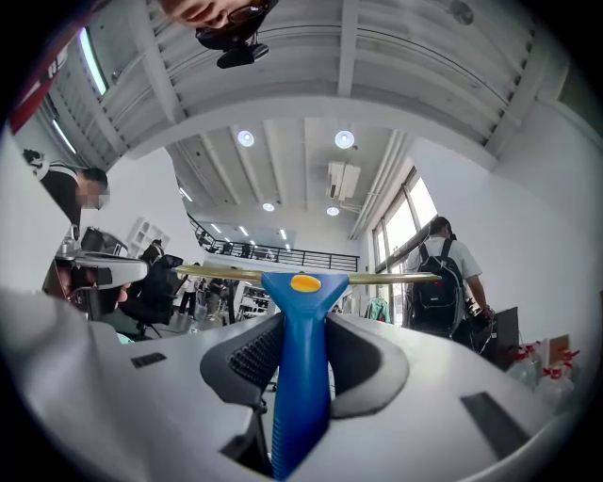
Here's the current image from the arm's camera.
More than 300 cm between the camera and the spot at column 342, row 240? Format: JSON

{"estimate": true}

